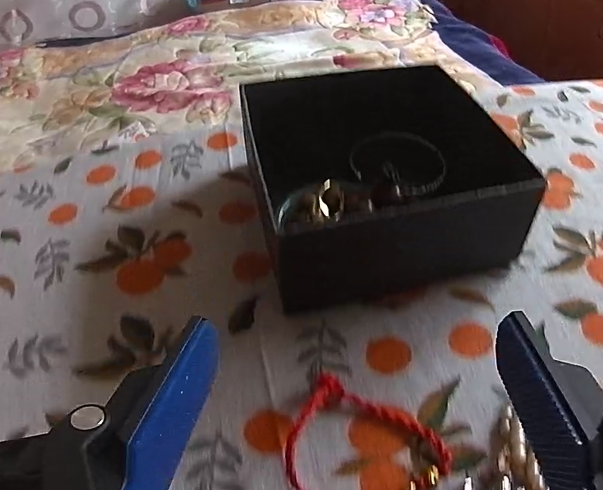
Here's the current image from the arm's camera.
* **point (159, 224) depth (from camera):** 26.7cm
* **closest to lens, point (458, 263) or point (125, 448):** point (125, 448)
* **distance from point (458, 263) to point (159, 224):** 16.5cm
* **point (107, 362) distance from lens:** 20.5cm
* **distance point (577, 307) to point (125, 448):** 21.9cm
